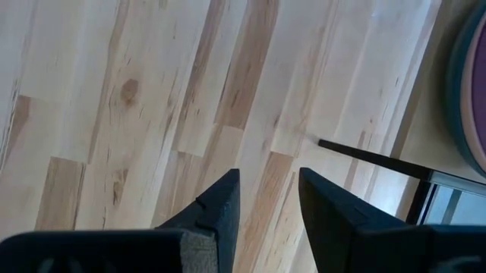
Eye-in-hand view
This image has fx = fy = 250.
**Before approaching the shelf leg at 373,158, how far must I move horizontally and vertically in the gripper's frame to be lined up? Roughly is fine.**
12 centimetres to the right, 5 centimetres down

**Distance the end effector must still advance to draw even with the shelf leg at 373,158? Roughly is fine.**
13 centimetres

